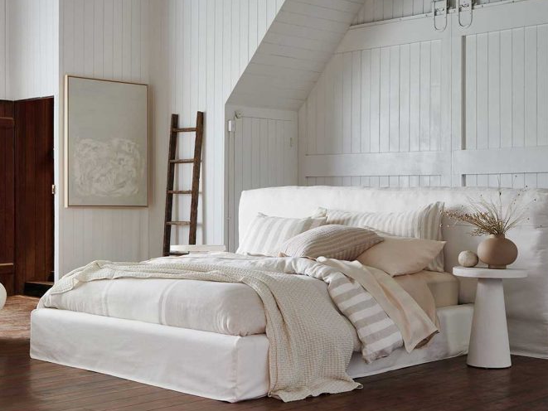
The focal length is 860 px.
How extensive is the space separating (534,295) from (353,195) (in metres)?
1.38

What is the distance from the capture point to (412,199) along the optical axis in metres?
5.40

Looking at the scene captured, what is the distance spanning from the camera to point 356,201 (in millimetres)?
5652

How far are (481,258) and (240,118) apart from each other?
384cm

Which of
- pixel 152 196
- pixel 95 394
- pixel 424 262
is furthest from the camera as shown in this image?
pixel 152 196

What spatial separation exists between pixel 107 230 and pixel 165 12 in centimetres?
222

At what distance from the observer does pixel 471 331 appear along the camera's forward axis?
4.58 meters

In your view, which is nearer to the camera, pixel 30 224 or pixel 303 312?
pixel 303 312

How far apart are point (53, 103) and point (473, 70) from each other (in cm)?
403

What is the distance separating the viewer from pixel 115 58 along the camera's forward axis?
819 centimetres

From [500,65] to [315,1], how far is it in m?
1.69

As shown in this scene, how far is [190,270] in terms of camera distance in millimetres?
4331

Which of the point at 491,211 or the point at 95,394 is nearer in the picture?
the point at 95,394

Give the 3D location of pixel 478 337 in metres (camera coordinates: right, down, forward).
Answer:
(1.08, 0.70, 4.52)

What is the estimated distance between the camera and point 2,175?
812 cm

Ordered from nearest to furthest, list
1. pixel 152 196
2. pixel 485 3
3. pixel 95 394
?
pixel 95 394, pixel 485 3, pixel 152 196

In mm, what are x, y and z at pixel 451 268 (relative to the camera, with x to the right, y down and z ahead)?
(1068, 382, 5168)

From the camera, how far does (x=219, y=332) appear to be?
383 cm

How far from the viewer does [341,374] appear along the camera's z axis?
3.96 m

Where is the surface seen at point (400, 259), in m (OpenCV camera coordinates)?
(0.70, 0.30, 4.72)

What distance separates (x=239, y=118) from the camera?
7.97 m

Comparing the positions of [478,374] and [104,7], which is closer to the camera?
[478,374]

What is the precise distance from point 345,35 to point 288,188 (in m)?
2.47
